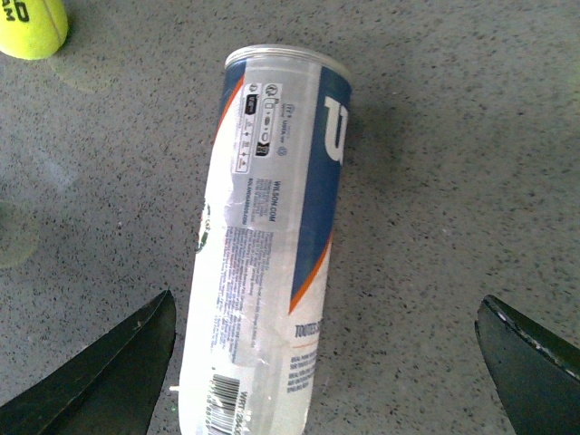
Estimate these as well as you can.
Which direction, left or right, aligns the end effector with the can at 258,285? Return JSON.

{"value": "left"}

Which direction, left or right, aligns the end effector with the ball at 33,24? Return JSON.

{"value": "left"}

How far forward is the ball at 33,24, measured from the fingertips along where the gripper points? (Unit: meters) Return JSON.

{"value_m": 0.243}

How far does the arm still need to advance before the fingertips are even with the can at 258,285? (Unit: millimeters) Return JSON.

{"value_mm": 60}

